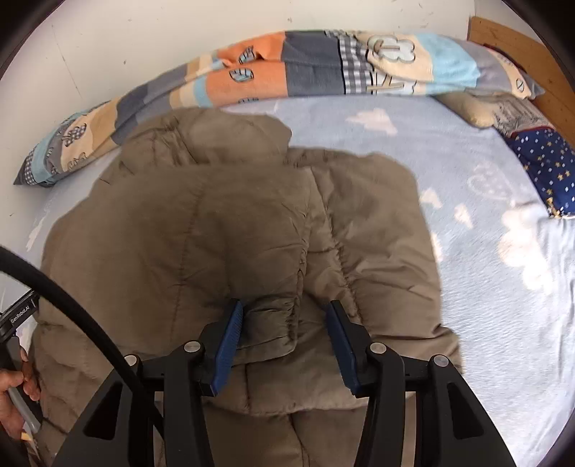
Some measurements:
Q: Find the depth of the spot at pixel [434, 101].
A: Estimated at 14.2 inches.
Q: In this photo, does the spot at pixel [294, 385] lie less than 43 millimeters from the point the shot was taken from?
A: no
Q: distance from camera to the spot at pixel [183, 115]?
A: Maybe 10.1 inches.
